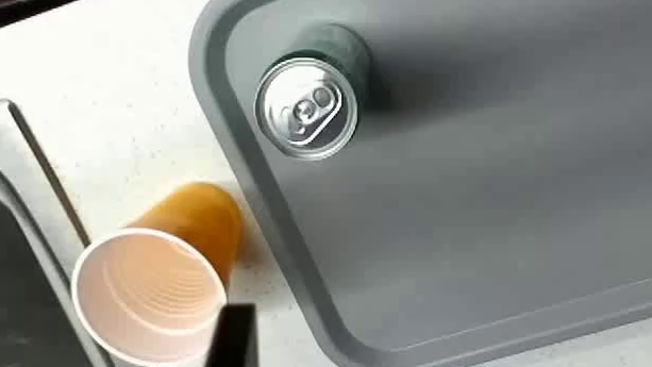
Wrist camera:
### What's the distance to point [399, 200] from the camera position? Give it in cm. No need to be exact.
53

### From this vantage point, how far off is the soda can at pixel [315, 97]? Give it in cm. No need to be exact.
40

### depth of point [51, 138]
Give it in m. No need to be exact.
0.54

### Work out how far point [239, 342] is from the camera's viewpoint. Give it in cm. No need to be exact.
14

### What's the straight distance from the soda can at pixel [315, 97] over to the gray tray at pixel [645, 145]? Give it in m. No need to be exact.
0.23

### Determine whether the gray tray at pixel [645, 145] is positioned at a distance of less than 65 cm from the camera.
Yes

